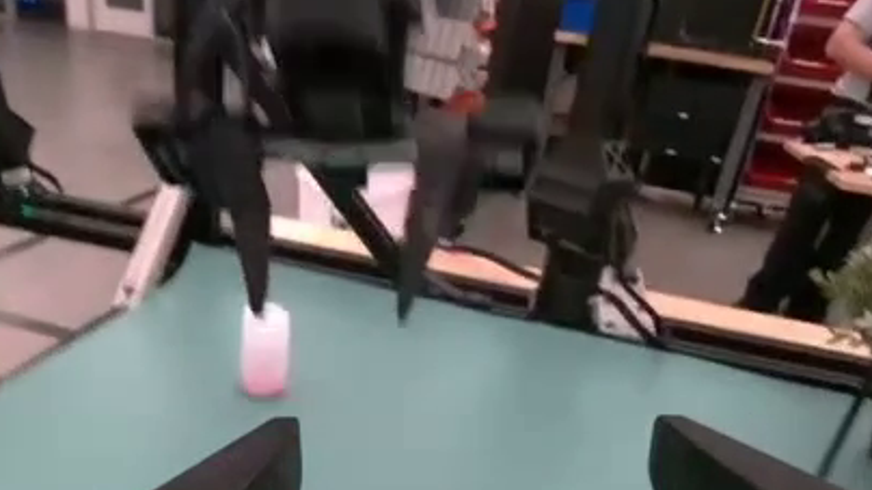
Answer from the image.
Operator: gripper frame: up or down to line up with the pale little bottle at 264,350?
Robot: down
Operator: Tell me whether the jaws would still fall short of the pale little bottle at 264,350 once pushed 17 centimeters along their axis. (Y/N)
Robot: Y
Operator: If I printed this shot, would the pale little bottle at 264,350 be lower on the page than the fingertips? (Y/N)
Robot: N
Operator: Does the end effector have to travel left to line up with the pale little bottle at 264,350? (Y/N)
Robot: Y
